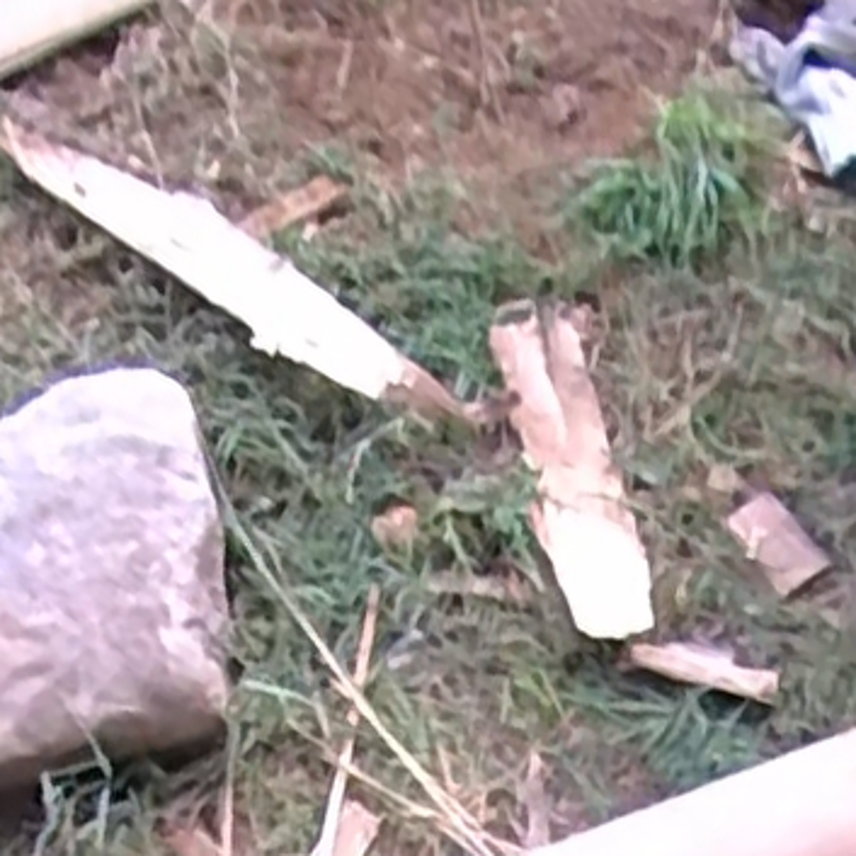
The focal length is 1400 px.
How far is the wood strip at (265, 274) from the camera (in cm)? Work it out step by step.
Edges: (3, 122), (481, 420)
Real span ~ 32.5 cm
Span in pixels = sqrt((481 - 3)**2 + (420 - 122)**2) = 563 px
Depth = focal length * real span / span in pixels = 1400 * 32.5 / 563 = 80.8 cm
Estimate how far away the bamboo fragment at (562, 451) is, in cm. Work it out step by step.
Edges: (516, 302), (620, 641)
Real span ~ 19.9 cm
Span in pixels = sqrt((620 - 516)**2 + (641 - 302)**2) = 355 px
Depth = focal length * real span / span in pixels = 1400 * 19.9 / 355 = 78.5 cm
